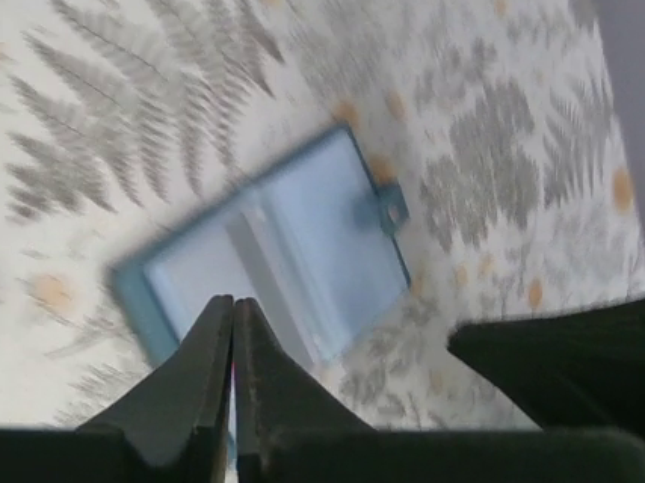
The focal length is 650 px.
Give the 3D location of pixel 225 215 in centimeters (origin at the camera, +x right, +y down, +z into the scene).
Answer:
(-4.4, -1.2, 29.0)

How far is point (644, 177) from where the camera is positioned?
2.159ft

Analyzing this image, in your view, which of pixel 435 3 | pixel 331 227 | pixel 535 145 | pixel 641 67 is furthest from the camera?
pixel 641 67

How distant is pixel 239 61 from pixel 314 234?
9.0cm

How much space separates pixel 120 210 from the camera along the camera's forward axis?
0.836 ft

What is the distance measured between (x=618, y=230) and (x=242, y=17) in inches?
16.62

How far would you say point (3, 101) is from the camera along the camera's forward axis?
0.222 metres

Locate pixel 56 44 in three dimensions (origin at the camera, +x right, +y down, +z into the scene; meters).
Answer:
(-0.102, -0.076, 0.236)

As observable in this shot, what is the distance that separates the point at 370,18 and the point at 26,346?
0.253m

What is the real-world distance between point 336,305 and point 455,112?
0.168 meters

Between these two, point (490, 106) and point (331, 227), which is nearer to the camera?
point (331, 227)

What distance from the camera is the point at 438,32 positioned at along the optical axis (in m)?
0.412

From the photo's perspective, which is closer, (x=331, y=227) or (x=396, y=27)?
(x=331, y=227)

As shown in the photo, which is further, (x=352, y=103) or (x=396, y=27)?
(x=396, y=27)

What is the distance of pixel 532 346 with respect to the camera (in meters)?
0.274

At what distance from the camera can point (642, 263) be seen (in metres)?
0.629

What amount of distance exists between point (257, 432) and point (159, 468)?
3.3cm

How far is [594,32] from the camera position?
57.1cm

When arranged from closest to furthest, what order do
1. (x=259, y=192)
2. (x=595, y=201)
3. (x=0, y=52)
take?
(x=0, y=52), (x=259, y=192), (x=595, y=201)

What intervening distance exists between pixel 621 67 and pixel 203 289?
1.652 feet

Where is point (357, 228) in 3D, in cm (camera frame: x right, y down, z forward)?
(1.6, -0.7, 33.5)

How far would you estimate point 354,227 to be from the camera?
0.334 m

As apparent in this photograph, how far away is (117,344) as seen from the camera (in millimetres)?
254
